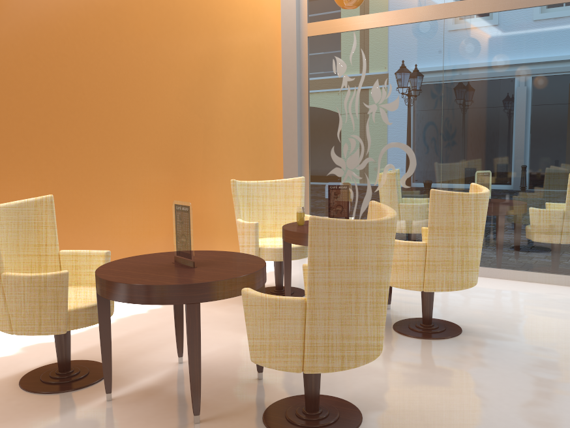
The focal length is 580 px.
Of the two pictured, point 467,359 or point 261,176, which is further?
point 261,176

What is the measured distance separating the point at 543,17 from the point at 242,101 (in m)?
2.93

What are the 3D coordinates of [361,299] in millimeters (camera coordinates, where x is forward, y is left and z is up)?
(2387, -318, -356)

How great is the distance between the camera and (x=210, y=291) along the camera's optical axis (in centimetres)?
266

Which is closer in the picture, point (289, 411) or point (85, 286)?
point (289, 411)

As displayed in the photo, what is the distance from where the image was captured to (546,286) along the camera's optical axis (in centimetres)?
520

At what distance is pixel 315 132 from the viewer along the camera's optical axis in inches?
256

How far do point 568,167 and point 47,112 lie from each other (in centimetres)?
433

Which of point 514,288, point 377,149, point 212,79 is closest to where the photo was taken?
point 514,288

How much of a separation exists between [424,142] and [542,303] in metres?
1.98

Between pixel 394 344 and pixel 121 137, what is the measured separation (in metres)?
2.69

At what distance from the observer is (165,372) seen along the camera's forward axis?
11.0ft

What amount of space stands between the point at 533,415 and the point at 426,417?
51 centimetres

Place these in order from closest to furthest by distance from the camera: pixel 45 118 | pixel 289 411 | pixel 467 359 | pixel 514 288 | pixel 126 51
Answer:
pixel 289 411 < pixel 467 359 < pixel 45 118 < pixel 126 51 < pixel 514 288

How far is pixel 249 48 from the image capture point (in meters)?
6.06

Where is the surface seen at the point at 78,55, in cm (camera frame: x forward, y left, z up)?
(436, 154, 118)

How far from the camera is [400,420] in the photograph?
8.88ft

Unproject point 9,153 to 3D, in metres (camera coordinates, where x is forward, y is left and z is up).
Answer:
(3.94, 1.86, 0.41)

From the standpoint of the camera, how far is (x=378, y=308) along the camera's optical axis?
248 centimetres

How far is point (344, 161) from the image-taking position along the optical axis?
20.8 ft

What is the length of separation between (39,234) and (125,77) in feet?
5.73

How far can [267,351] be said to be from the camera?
2.45m

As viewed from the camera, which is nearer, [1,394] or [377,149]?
[1,394]
